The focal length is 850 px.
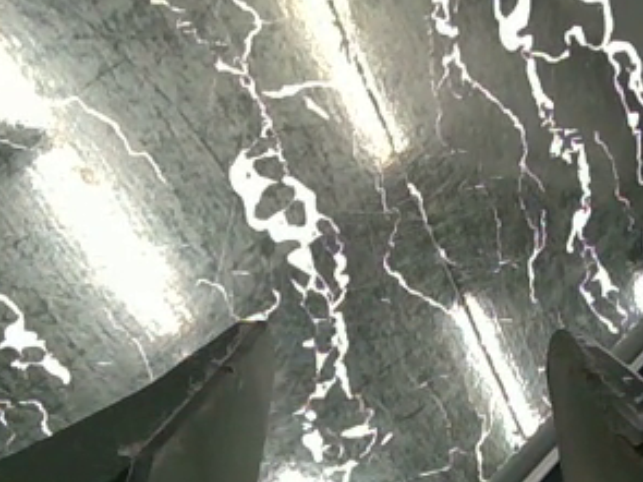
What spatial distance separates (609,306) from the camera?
0.414 m

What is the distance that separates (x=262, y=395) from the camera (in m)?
0.146

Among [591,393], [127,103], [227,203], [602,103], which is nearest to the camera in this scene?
[591,393]

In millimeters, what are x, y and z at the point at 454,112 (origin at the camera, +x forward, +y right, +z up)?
(335, 53, 51)

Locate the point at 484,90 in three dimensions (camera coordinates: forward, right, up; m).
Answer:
(0.341, 0.067, 0.061)

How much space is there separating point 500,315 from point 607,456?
0.902 feet

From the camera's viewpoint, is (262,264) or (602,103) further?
(602,103)

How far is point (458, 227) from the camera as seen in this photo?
35.0cm

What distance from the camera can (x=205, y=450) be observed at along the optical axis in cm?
10.9

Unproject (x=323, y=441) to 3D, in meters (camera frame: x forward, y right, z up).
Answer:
(0.336, 0.001, -0.079)

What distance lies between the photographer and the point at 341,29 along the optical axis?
0.300 m

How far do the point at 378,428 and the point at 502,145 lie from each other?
12.9cm

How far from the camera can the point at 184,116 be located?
0.909 ft

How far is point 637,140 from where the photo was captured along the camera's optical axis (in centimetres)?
40.0

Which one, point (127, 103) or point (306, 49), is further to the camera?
point (306, 49)

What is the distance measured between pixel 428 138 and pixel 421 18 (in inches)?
1.81

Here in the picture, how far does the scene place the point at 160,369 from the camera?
0.958 feet

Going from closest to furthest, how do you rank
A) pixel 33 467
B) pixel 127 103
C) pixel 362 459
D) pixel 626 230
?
pixel 33 467 → pixel 127 103 → pixel 362 459 → pixel 626 230

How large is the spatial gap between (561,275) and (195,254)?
7.24 inches

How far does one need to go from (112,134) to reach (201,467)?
0.178m

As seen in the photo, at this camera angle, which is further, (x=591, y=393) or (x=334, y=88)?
(x=334, y=88)

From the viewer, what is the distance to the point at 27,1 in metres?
0.246

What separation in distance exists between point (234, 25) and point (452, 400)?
0.186 m
